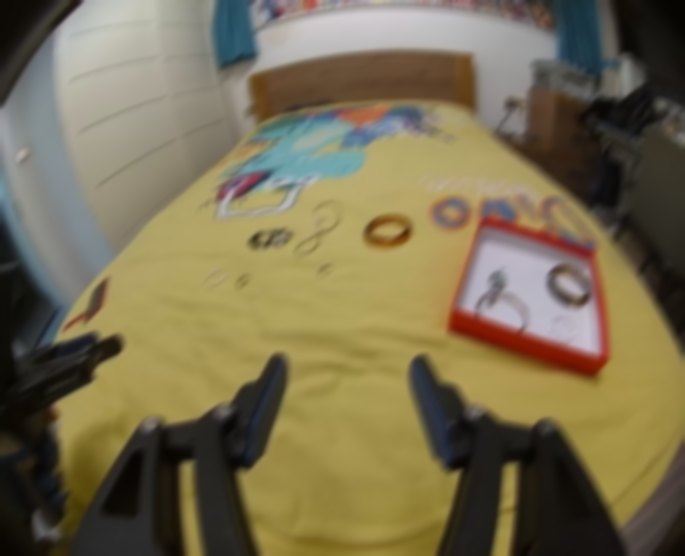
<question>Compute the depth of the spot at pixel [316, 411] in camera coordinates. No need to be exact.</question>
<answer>about 9 in</answer>
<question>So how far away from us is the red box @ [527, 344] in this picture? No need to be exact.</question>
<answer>about 9 in</answer>
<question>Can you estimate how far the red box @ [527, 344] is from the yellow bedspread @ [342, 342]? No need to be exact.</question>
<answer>about 8 in</answer>
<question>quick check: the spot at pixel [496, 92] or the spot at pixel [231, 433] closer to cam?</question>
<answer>the spot at pixel [231, 433]</answer>
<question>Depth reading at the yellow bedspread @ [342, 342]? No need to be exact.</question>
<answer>about 11 in</answer>
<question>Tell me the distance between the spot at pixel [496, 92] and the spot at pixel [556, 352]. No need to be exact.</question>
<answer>about 77 in</answer>
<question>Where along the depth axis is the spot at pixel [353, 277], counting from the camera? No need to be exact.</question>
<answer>about 14 in</answer>
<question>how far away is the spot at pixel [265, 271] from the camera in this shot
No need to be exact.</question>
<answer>about 16 in</answer>
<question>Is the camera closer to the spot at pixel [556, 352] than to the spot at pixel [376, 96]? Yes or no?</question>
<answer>yes</answer>
